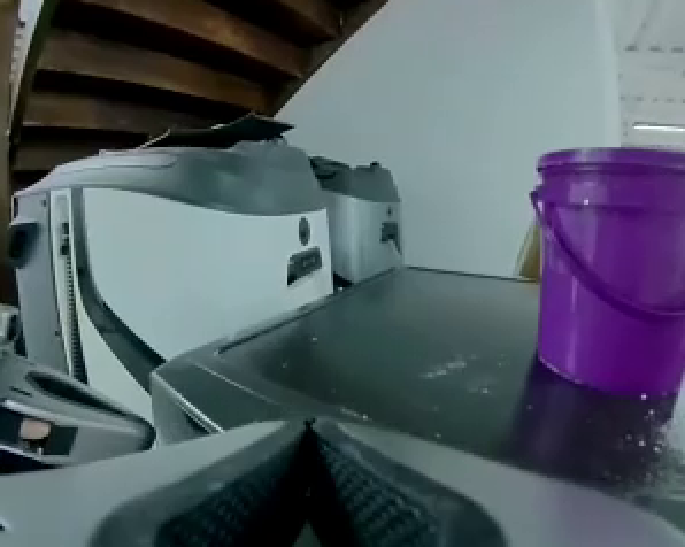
Find the distance between the purple bucket and the camera. Roughly is fine. Answer in a sentence.
The depth of the purple bucket is 19 cm.
